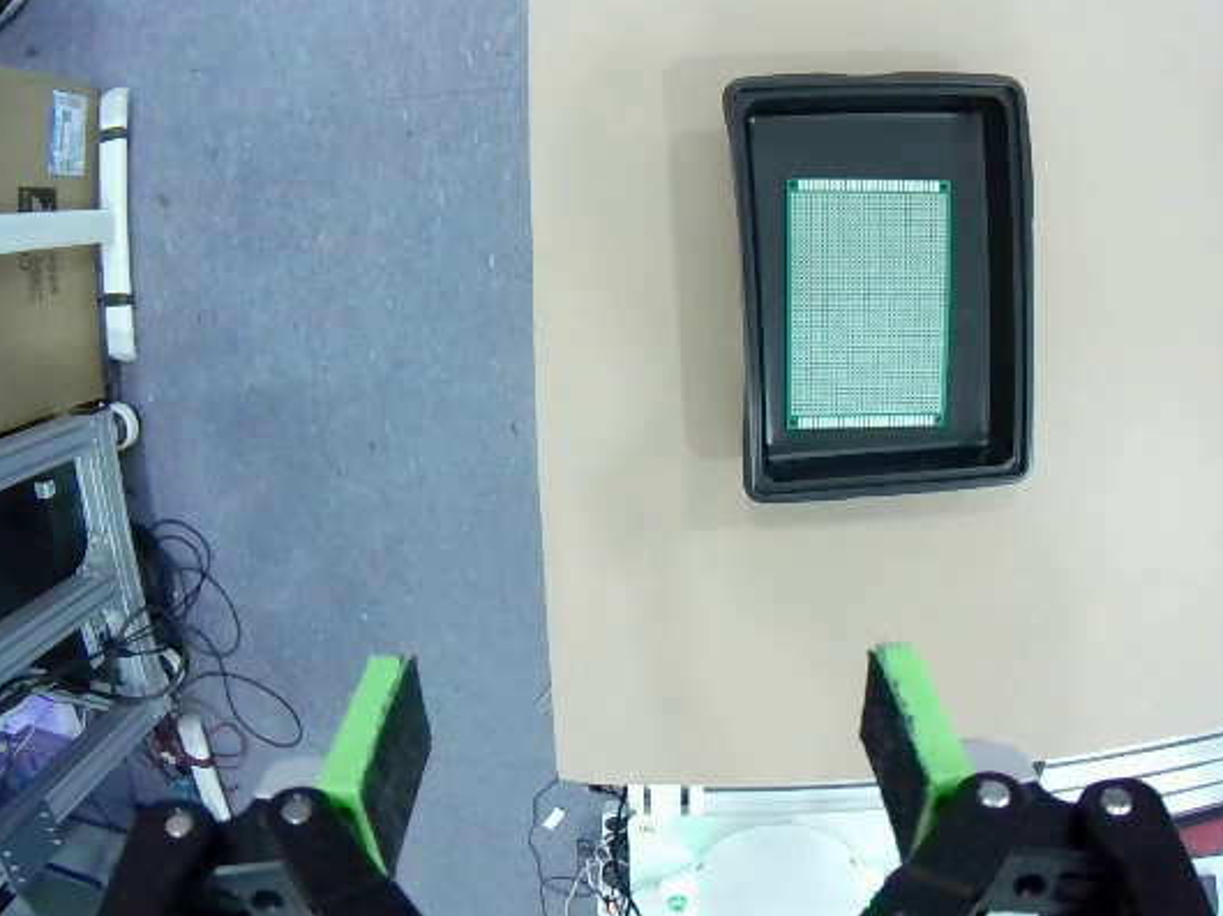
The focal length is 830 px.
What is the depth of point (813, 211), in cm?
37.5
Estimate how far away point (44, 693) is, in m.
1.290
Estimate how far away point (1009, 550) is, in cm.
41.1
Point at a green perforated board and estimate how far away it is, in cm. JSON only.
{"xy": [866, 238], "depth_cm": 37.7}
